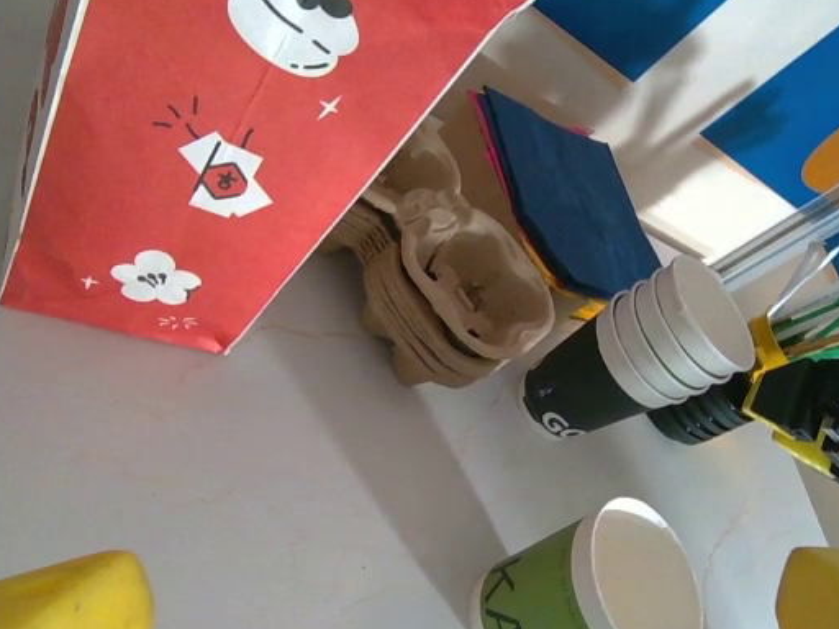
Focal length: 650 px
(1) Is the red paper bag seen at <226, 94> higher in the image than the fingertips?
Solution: Yes.
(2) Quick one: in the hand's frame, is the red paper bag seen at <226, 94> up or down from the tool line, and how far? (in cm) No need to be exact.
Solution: 5 centimeters up.
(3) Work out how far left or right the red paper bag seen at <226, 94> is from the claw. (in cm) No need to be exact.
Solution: 8 centimeters to the left.
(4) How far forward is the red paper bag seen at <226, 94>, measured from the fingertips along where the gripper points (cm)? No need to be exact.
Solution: 16 centimeters.
